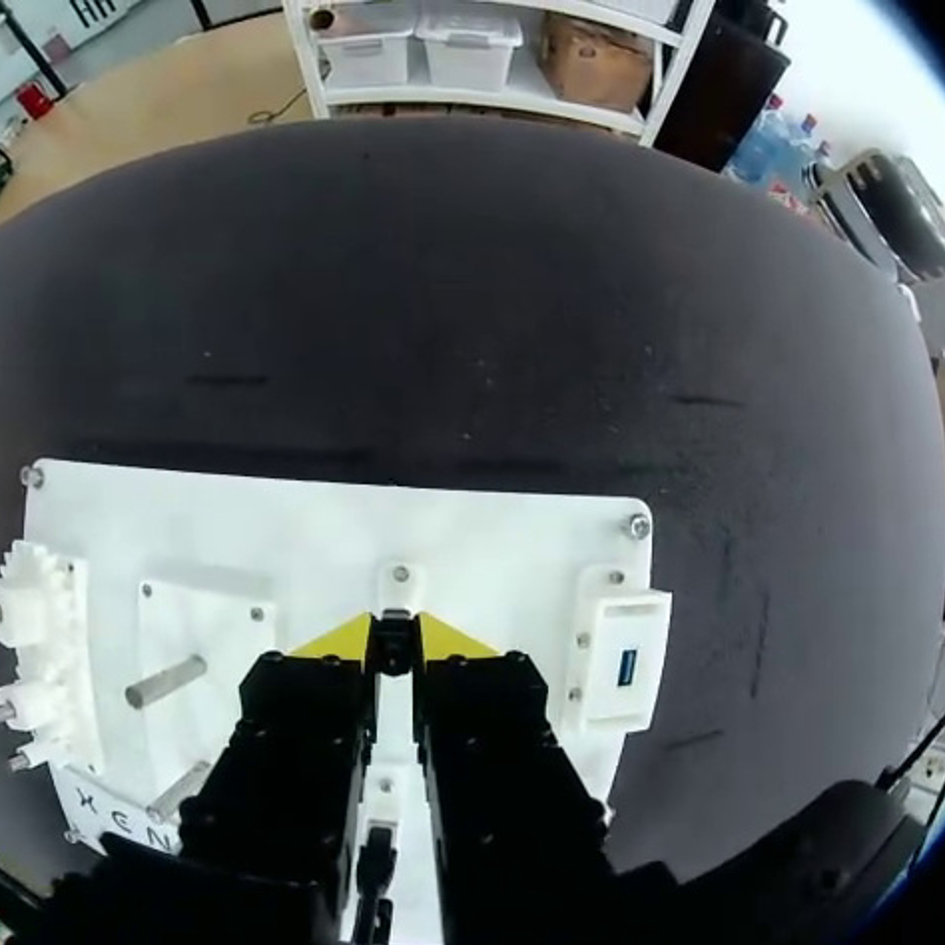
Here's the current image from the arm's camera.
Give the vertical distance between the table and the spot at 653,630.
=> about 3.0 centimeters
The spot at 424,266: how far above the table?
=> about 0.0 centimeters
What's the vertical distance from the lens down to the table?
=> about 15.6 centimeters
